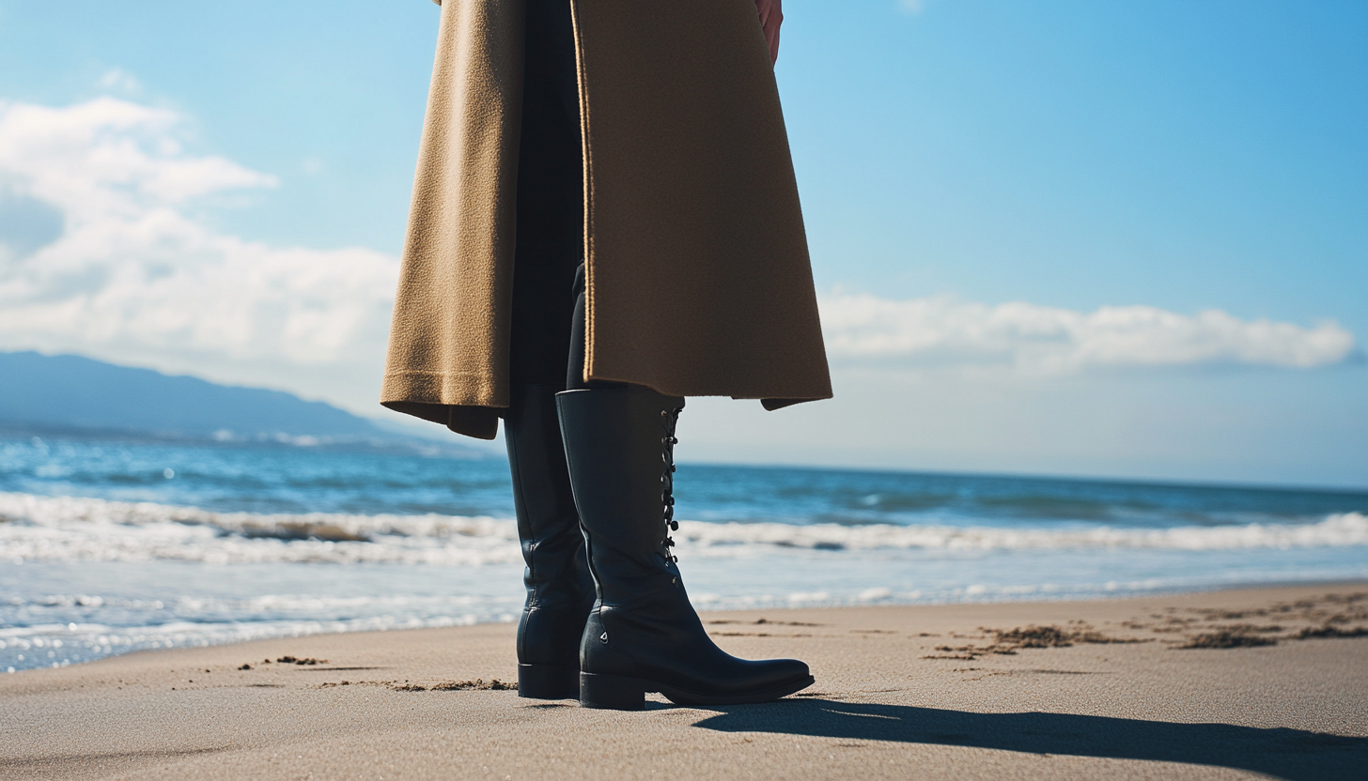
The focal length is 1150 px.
### From end to end, how long is the boot sole at (x=638, y=690)? Tell me briefly.
It measures roughly 0.27 m.

### The black leather boot at (x=645, y=566) — how wide is it in reality? Tell me briefly.
Approximately 0.10 m.

### How long is the black leather boot at (x=645, y=566) physically? Tell me briefly.
About 0.39 m, I think.

### Give an estimate of the distance between the boot sole at (x=638, y=690) and the black leather boot at (x=645, y=566). Tell me briefly.
My estimate is 0.15 m.

### Checking: how far is the boot sole at (x=638, y=690) from my camera right now? Tell me briefly.
Estimated at 1.35 m.

